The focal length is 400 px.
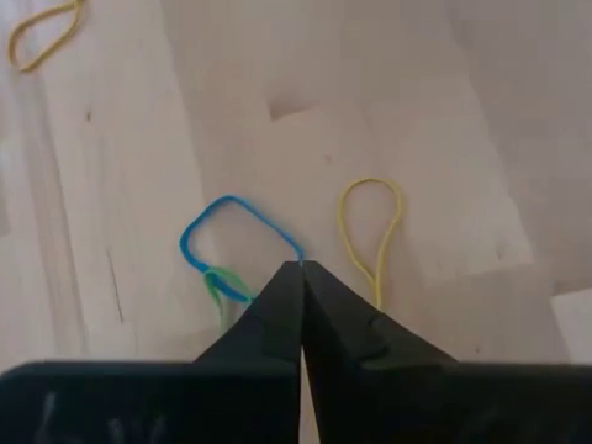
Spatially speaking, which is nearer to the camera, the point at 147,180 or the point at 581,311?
the point at 581,311

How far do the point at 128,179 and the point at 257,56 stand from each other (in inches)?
3.92

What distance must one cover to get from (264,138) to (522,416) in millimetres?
183

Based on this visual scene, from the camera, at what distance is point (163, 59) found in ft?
0.74

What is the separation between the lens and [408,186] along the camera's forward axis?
18.8 cm

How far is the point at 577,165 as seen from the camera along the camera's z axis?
0.570ft

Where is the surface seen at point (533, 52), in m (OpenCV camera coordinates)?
(0.102, -0.074, 0.181)

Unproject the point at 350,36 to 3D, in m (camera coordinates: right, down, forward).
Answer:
(0.027, -0.092, 0.201)

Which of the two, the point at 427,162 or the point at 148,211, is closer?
the point at 427,162

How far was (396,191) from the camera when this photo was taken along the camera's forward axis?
0.19 m

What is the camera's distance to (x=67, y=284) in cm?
22.7

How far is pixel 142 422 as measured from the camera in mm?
34

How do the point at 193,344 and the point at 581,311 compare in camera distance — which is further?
the point at 193,344

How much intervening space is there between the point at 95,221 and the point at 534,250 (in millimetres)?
223

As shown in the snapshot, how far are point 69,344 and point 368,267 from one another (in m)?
0.18

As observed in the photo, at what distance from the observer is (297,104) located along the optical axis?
8.03 inches

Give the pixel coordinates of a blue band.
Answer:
(236,241)

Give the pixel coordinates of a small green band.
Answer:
[225,284]

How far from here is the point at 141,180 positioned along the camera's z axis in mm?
222
